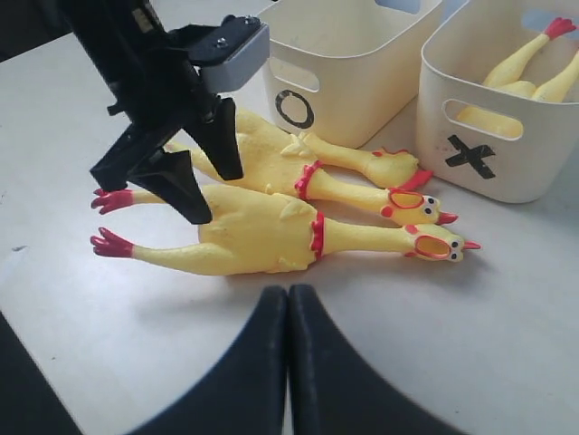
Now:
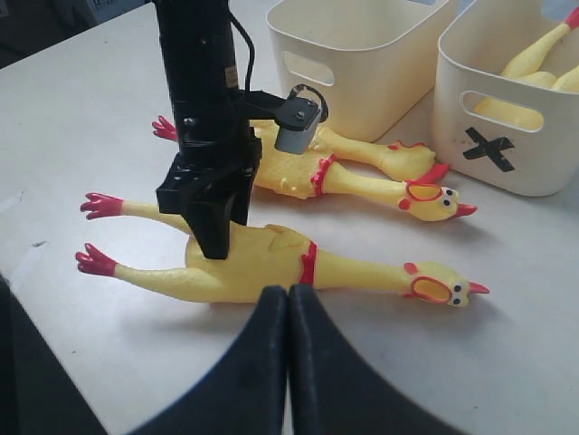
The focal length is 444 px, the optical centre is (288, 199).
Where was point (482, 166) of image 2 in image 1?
[464, 173]
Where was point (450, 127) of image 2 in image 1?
[433, 134]
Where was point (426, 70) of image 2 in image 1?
[410, 78]
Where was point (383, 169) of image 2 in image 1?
[367, 175]
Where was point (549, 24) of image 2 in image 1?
[529, 35]
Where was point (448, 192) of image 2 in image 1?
[430, 200]
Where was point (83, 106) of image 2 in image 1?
[67, 109]
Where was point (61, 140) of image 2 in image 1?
[44, 143]
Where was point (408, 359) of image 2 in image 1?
[390, 364]
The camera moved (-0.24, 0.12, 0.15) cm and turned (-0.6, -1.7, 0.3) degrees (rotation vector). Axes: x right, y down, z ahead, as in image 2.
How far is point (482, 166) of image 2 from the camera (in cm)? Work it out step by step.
In image 1: (464, 173)
Lens distortion: small
Without the rotation = (464, 173) rotated by (0.6, 1.7, -0.3) degrees = (479, 167)
Disparity in x = 479 − 482 = -3 px, too small to triangulate
Depth ≈ 49.8 cm
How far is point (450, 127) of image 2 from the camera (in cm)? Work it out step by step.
In image 1: (433, 134)
Lens distortion: small
Without the rotation = (433, 134) rotated by (0.6, 1.7, -0.3) degrees = (448, 128)
Disparity in x = 448 − 450 = -2 px, too small to triangulate
Depth ≈ 49.2 cm
